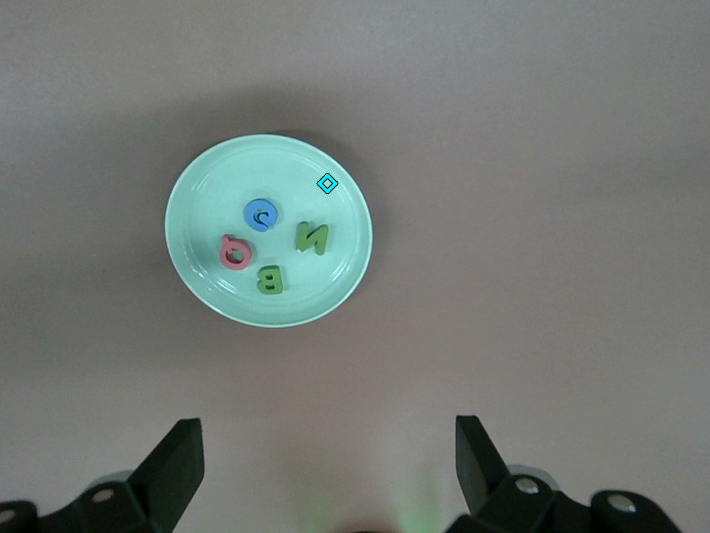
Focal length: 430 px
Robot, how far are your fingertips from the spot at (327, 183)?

28.9 cm.

